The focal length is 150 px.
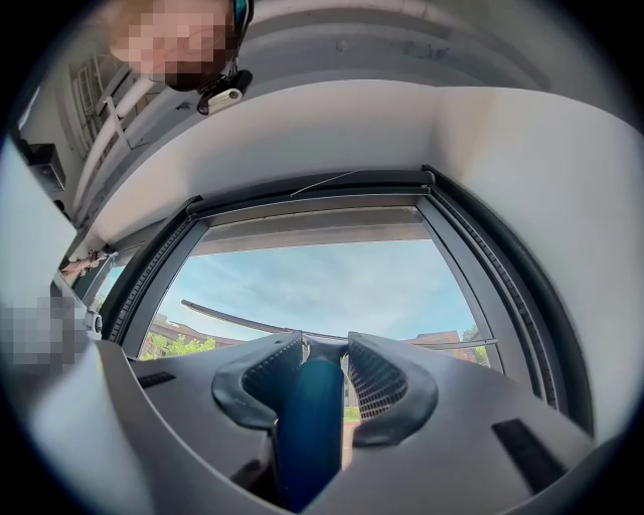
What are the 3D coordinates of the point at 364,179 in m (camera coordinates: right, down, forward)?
(0.111, -0.222, 0.394)

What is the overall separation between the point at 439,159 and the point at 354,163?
0.318 metres

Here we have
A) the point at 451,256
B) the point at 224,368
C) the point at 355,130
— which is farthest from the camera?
the point at 355,130

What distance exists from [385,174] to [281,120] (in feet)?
1.207

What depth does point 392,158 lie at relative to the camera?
44.6cm

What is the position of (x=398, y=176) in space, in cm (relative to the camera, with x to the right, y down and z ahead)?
(21.5, -23.9, 38.9)

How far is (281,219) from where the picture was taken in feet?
1.741

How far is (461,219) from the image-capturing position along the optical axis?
0.254 metres

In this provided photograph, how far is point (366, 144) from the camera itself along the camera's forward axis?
42.2cm

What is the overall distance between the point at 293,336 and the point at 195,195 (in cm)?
80.7

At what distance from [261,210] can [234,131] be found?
0.299m

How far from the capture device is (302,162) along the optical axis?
0.475 m

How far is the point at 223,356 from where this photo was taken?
0.193 ft

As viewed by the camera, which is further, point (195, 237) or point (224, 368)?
point (195, 237)

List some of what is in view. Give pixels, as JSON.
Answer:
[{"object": "blade", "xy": [242, 323]}]

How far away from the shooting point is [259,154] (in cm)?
44.9

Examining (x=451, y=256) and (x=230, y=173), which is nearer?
(x=451, y=256)

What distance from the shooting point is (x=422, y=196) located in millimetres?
387
